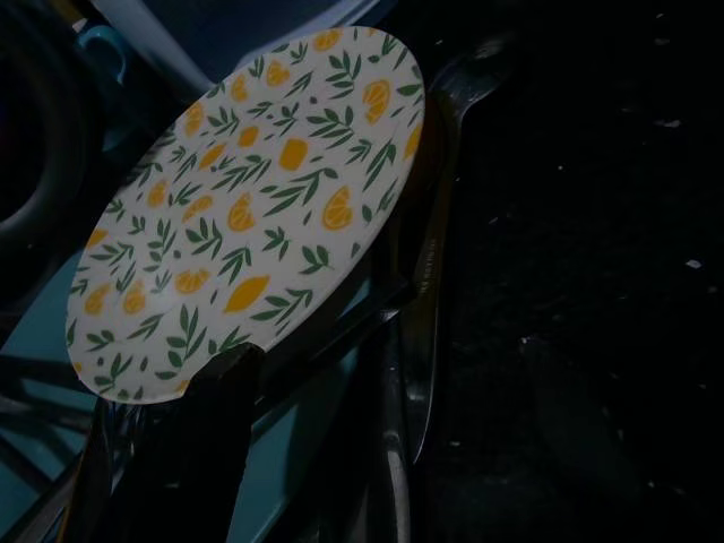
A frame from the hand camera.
The camera's distance to the spot at pixel (42, 173) comes out to 0.260 metres.
Given the spot at pixel (425, 354) and the spot at pixel (606, 447), the farther one from the lens is the spot at pixel (425, 354).
Along the camera's viewing axis, the spot at pixel (209, 79) is 0.336 metres out.
The depth of the spot at pixel (430, 224) is 0.170 metres.
Seen from the camera, the spot at pixel (252, 170) lies at a depth of 0.226 metres.
The vector from the spot at pixel (14, 488) to the spot at pixel (252, 170) has a length of 0.170 metres.
The spot at pixel (14, 488) sits 0.188 metres from the camera.
